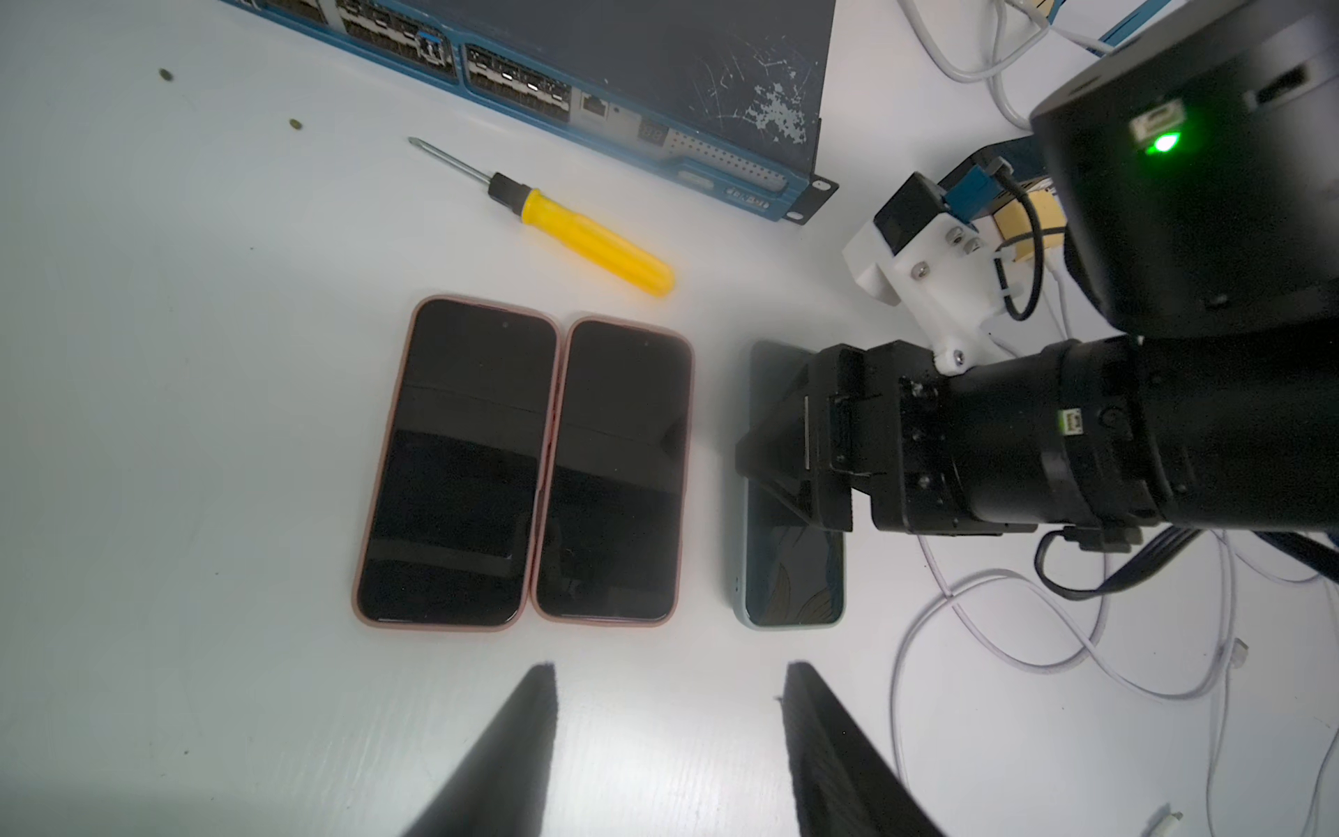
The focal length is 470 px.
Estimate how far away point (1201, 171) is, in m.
0.094
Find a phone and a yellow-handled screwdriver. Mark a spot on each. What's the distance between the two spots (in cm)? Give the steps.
Phone: pixel (607, 573), depth: about 23.6 cm
Yellow-handled screwdriver: pixel (607, 248), depth: about 26.7 cm
Gap in the image plane: about 16.4 cm
Depth gap = 26.7 - 23.6 = 3.1 cm
Distance = sqrt(gap in the image plane^2 + depth gap^2) = sqrt(16.4^2 + 3.1^2) = 16.7 cm
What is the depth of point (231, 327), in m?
0.221
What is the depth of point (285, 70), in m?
0.254
